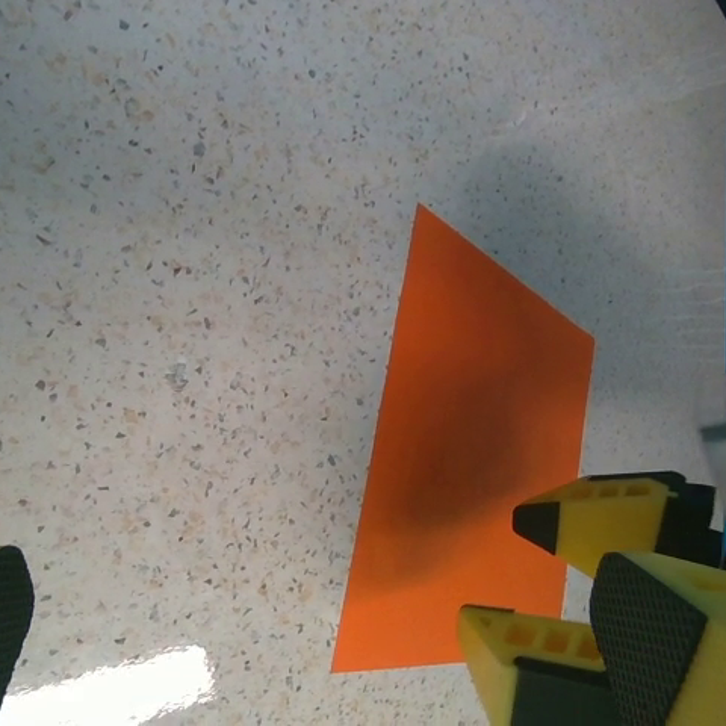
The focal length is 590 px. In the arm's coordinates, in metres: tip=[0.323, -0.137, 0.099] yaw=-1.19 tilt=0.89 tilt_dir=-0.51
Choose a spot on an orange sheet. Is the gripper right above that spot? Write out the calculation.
Orange sheet: pixel (468, 454)
Spot straight below the gripper: (80, 499)
Gap right in the picture ≈ 0.188 m
Gap up in the picture ≈ -0.001 m
Picture right, in the arm's axes = (cos(yaw), sin(yaw)) = (cos(-1.19), sin(-1.19)) = (0.372, -0.928)
Picture up, in the arm's axes = (-sin(yaw), cos(yaw)) = (0.928, 0.372)
Move = gap right × picture right + gap up × picture up = 0.188 × (0.372, -0.928) + (-0.001) × (0.928, 0.372) = (0.069, -0.175) m
New position = tip + move = (0.323, -0.137) + (0.069, -0.175) = (0.392, -0.312) m
Length of the move = √(0.069² + (-0.175)²) = 0.188 m
Lined up (within 0.02 m)? 0.188 ≥ 0.02, so no
